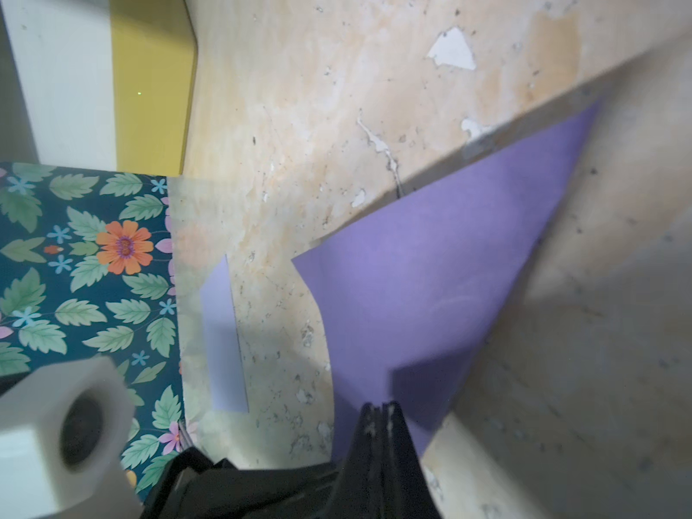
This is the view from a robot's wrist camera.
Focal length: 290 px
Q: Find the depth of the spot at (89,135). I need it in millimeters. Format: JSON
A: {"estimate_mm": 387}
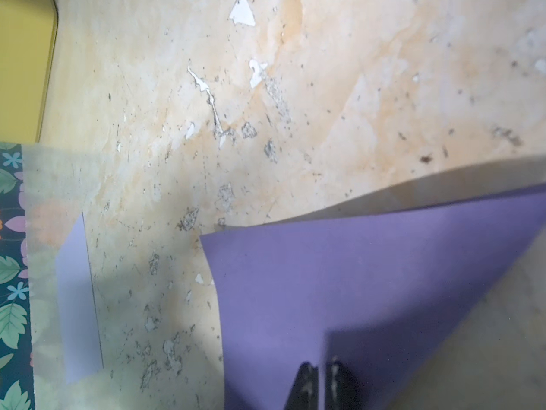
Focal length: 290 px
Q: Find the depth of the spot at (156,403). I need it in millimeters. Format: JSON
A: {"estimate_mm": 205}
